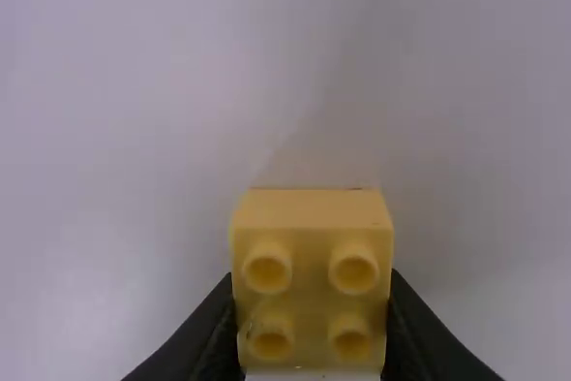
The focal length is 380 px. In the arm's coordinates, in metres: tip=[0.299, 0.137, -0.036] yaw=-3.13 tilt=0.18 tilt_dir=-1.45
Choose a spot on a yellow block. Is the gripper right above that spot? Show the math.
Yellow block: pixel (312, 304)
Going straight down, the gripper lands at: (313, 292)
Offset right in the image ≈ 0.000 m
Offset up in the image ≈ 0.009 m, after correcting for the viewing angle (in raw pixels, the point is below the landing spot)
Image right, in the arm's axes = (cos(yaw), sin(yaw)) = (cos(-3.13), sin(-3.13)) = (-1.000, -0.012)
Image up, in the arm's axes = (-sin(yaw), cos(yaw)) = (0.012, -1.000)
Move = offset right × image right + offset up × image up = 0.000 × (-1.000, -0.012) + 0.009 × (0.012, -1.000) = (0.000, -0.009) m
New position = tip + move = (0.299, 0.137) + (0.000, -0.009) = (0.299, 0.128) m
Distance to move = √(0.000² + (-0.009)²) = 0.009 m
Lined up (within 0.02 m)? 0.009 < 0.02, so yes
